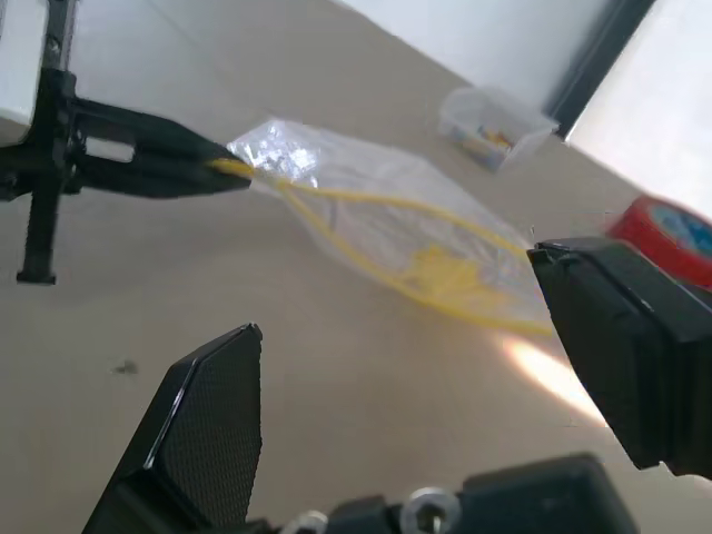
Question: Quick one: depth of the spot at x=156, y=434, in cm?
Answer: 6.6 centimetres

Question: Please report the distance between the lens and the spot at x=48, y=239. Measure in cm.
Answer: 17.0 centimetres

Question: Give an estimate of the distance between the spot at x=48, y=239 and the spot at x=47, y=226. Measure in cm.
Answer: 0.5 centimetres

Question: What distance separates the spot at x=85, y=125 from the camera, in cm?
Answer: 16.7 centimetres

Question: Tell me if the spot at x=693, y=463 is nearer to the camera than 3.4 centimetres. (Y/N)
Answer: N

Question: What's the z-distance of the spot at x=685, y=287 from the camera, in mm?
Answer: 67 millimetres

